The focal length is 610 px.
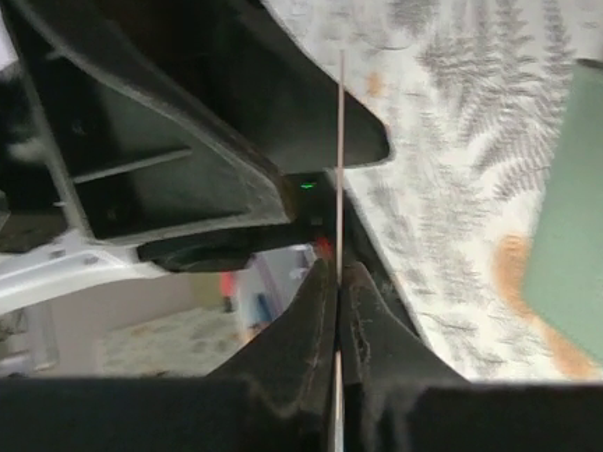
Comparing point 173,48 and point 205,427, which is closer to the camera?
point 205,427

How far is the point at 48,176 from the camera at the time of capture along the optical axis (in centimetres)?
31.4

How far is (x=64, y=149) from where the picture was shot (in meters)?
0.193

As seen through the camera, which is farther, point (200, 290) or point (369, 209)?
point (200, 290)

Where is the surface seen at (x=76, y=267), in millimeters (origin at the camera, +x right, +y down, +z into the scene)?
(-165, 30, 460)

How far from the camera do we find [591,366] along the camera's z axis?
248mm

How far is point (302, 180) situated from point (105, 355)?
7.111 feet

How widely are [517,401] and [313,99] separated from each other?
0.569 ft

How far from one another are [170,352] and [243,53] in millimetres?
2381

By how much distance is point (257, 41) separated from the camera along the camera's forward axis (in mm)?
205

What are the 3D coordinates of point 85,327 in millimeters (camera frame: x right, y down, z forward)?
(-872, 409, 2545)

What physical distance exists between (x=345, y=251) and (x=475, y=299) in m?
0.182

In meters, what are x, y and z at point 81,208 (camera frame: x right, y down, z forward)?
(-0.069, -0.006, 0.197)

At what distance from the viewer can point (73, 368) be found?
7.917 ft

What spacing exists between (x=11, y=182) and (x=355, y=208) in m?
0.244

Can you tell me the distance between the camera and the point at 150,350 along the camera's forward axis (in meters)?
2.472

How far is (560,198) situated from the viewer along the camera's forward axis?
22.4 centimetres

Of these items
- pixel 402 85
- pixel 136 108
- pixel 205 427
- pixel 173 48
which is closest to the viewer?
pixel 205 427

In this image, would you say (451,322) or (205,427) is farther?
(451,322)

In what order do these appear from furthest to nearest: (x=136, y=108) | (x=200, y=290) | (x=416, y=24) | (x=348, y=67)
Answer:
(x=200, y=290) > (x=348, y=67) > (x=416, y=24) > (x=136, y=108)

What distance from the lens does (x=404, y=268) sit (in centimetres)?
40.2

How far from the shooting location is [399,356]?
3.32 inches

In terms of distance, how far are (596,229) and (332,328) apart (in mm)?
151
